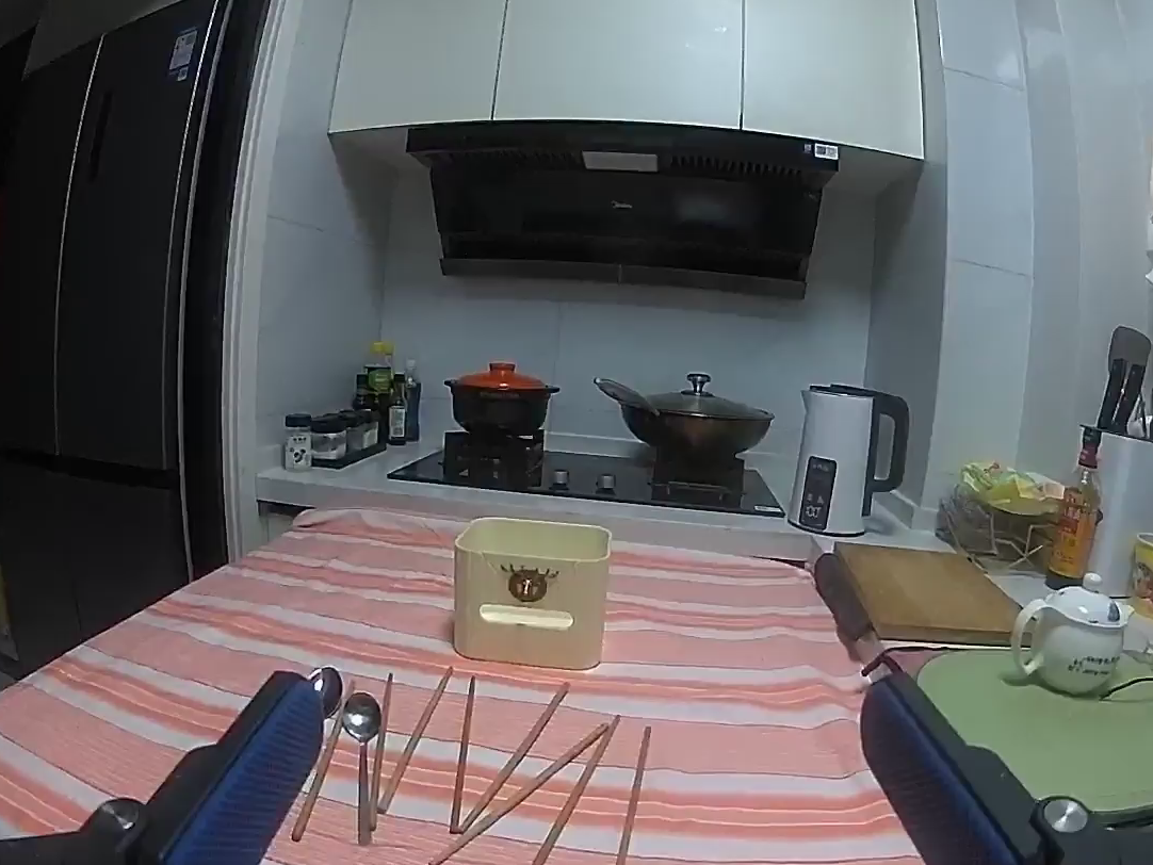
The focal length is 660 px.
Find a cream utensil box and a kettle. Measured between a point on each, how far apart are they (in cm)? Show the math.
Cream utensil box: pixel (525, 578), depth ≈ 66.3 cm
Kettle: pixel (840, 434), depth ≈ 102.1 cm
Gap across the image ≈ 51.0 cm
Depth gap = 102.1 − 66.3 = 35.8 cm
Total distance = √(gap across the image² + depth gap²) = √(51.0² + 35.8²) = 62.3 cm
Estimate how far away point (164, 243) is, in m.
1.051
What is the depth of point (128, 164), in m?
1.034
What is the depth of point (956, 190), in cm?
98.6
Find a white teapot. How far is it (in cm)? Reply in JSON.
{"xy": [1076, 646], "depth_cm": 46.0}
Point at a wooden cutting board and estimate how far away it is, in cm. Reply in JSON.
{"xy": [934, 598], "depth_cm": 71.2}
